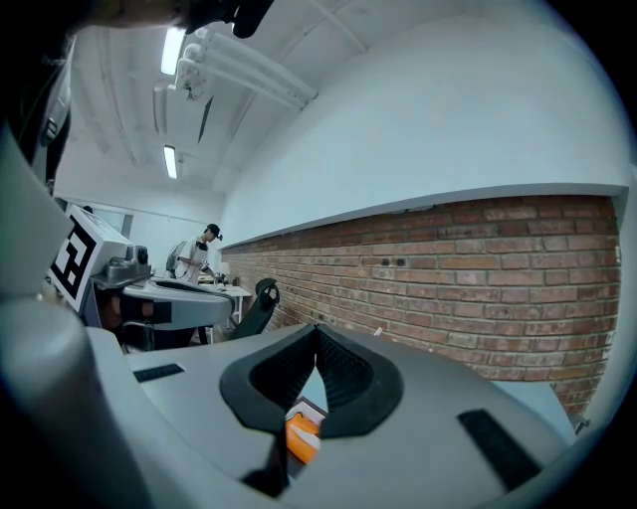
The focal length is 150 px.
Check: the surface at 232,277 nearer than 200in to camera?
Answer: yes
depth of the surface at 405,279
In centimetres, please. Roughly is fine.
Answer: 59cm
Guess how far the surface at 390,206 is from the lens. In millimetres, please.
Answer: 576mm
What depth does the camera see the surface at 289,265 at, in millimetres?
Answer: 1226mm
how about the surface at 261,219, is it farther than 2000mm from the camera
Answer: no
